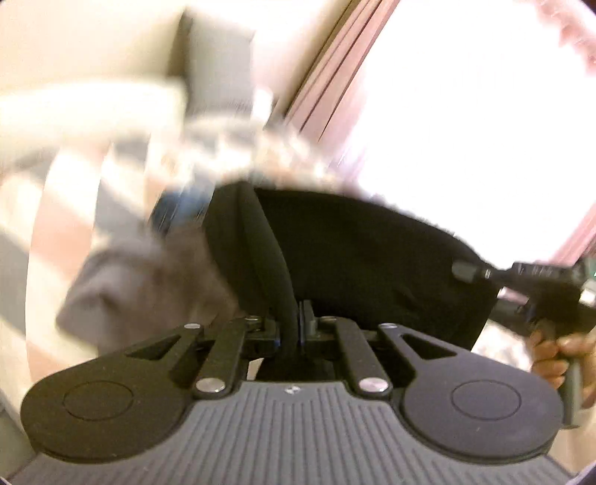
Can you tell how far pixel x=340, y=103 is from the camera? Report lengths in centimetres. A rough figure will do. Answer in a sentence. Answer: The camera is separated from pixel x=340, y=103 by 169 cm.
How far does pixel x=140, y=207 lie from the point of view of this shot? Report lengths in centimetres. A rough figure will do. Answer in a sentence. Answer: The depth of pixel x=140, y=207 is 52 cm.
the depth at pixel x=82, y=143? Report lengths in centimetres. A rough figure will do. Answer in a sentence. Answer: The range from the camera to pixel x=82, y=143 is 53 cm.
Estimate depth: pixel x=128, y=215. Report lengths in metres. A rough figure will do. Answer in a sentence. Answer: The distance between the lens and pixel x=128, y=215 is 0.49 m.
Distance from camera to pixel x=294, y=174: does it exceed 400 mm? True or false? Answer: true
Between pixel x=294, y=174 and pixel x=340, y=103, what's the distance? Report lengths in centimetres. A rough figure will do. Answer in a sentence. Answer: The estimated distance from pixel x=340, y=103 to pixel x=294, y=174 is 98 cm.
